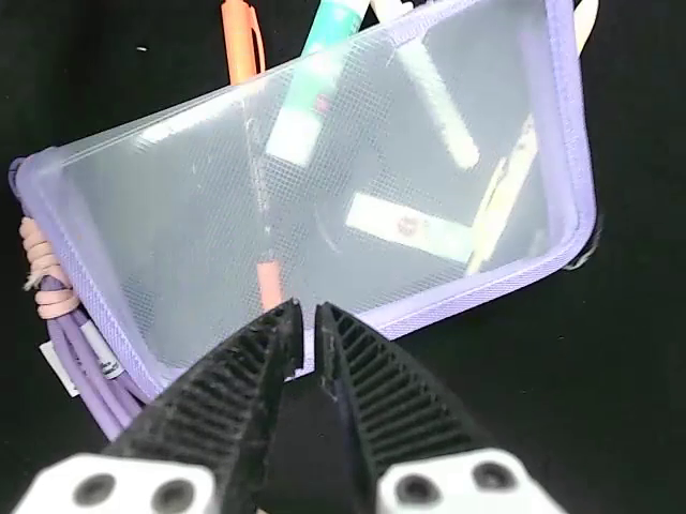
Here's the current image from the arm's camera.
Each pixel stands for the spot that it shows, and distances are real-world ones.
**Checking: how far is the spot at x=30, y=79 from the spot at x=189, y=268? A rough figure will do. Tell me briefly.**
Looks like 107 mm.

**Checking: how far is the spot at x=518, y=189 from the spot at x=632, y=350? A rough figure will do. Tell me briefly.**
Looks like 108 mm.

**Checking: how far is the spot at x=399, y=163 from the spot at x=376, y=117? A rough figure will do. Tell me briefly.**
Looks like 23 mm.

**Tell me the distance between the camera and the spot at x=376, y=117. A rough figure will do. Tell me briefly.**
About 217 mm from the camera.

